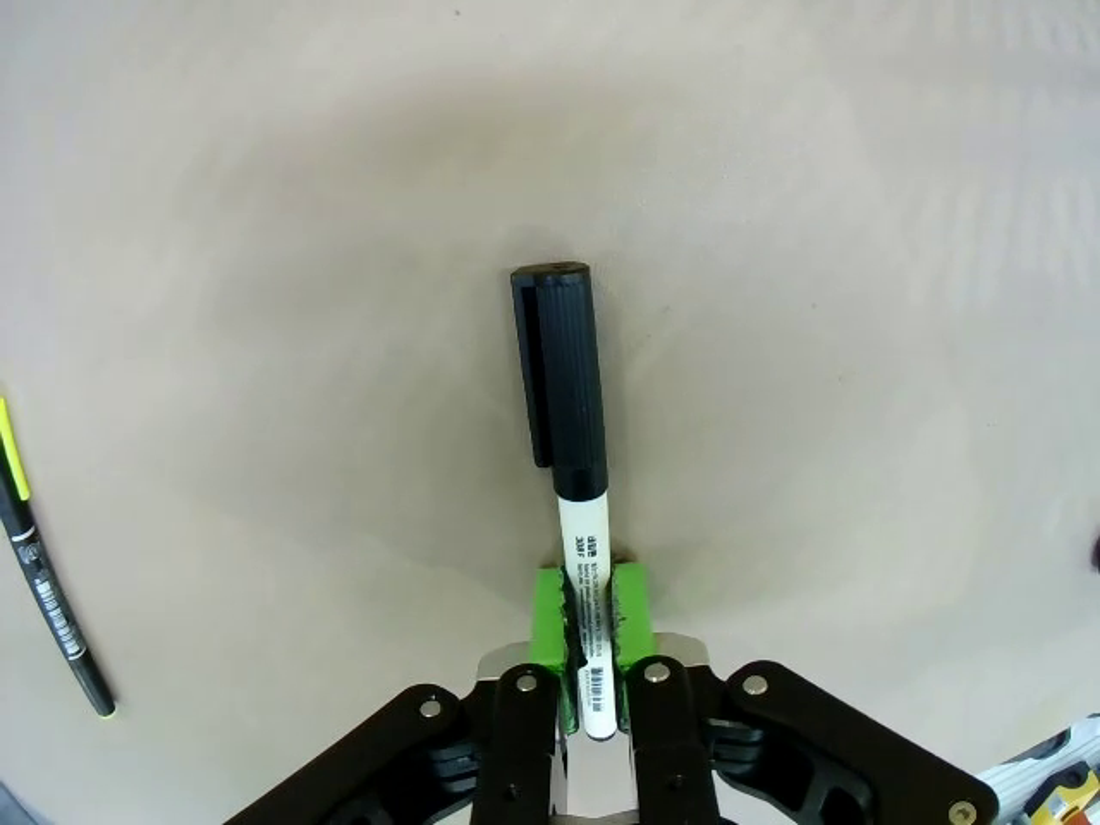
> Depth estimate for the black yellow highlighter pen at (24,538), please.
Roughly 0.144 metres
